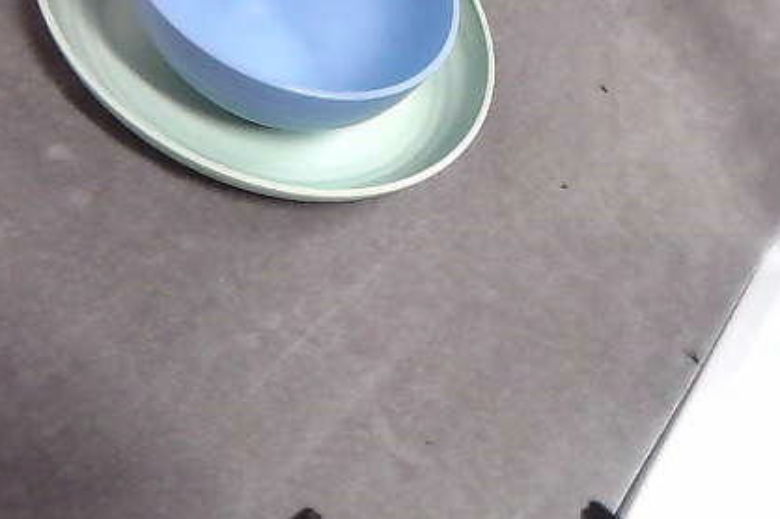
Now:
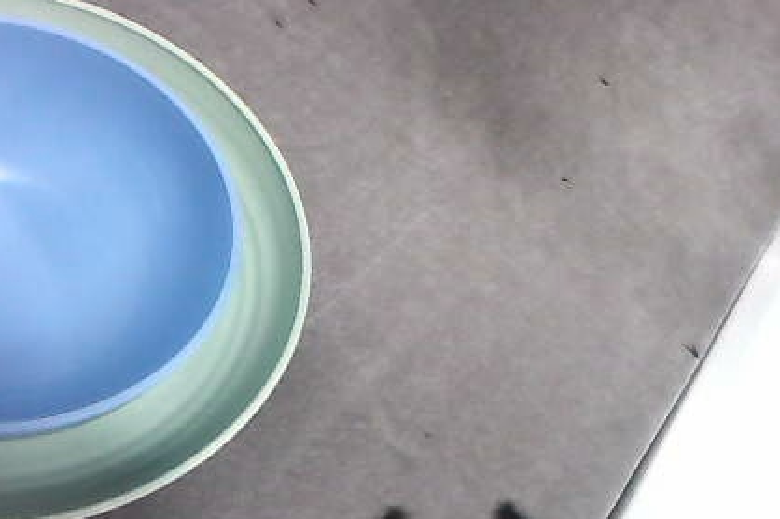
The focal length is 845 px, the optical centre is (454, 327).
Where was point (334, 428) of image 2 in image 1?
[335, 436]
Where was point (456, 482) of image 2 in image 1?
[457, 490]
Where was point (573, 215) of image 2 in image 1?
[573, 222]
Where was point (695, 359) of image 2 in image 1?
[695, 365]
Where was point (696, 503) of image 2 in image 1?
[697, 509]
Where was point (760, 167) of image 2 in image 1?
[759, 172]
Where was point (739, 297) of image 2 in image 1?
[739, 303]
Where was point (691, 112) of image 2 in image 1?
[690, 119]
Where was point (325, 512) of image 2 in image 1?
out of view
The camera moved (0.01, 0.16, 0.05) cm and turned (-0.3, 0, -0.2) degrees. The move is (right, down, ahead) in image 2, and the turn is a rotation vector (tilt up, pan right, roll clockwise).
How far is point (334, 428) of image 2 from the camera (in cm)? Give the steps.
Same point in image 1: (335, 436)
Lens distortion: small
With the camera's turn undone = (335, 436) rotated by (0.3, 0, 0.2) degrees = (335, 431)
Shift in y = 431 − 428 = 3 px, too small to triangulate
Depth by eye ≈ 32.3 cm
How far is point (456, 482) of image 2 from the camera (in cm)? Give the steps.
Same point in image 1: (457, 490)
Lens distortion: small
With the camera's turn undone = (457, 490) rotated by (0.3, 0, 0.2) degrees = (456, 485)
Shift in y = 485 − 482 = 3 px, too small to triangulate
Depth by eye ≈ 33.4 cm
